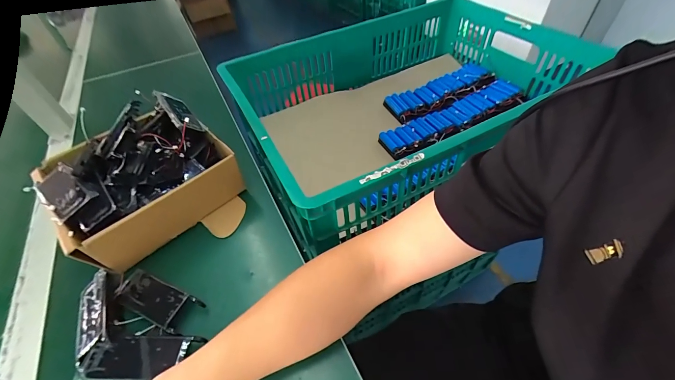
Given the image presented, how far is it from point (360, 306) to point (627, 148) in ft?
0.805

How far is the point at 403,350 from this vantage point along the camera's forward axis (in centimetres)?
44.5

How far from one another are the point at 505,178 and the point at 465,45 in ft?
2.235

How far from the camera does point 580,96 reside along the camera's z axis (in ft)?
0.654

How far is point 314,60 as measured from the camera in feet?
2.474

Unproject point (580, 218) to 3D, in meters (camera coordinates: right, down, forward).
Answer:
(0.179, 0.021, 0.215)

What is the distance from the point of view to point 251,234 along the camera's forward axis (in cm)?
42.0

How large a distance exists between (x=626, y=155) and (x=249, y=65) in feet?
2.138

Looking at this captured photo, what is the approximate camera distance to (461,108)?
0.663 meters

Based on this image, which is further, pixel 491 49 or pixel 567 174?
pixel 491 49

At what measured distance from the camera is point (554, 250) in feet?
0.759

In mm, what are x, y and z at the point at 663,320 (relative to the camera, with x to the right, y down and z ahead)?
(219, 88, 197)

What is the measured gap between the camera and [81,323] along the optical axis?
1.061 feet

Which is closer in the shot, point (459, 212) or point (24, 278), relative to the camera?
point (459, 212)

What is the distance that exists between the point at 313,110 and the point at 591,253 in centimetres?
66.2

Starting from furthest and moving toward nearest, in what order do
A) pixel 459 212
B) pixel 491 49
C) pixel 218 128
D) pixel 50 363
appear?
pixel 491 49 → pixel 218 128 → pixel 50 363 → pixel 459 212

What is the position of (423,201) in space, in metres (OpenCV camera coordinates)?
(0.091, 0.013, 0.308)

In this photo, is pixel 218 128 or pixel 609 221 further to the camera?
pixel 218 128

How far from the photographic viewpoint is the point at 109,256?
351 millimetres

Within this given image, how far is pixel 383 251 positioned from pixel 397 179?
0.458 feet

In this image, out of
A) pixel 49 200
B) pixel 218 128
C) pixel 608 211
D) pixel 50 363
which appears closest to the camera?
pixel 608 211

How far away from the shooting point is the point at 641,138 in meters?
0.190

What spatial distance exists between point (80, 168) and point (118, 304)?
179 millimetres
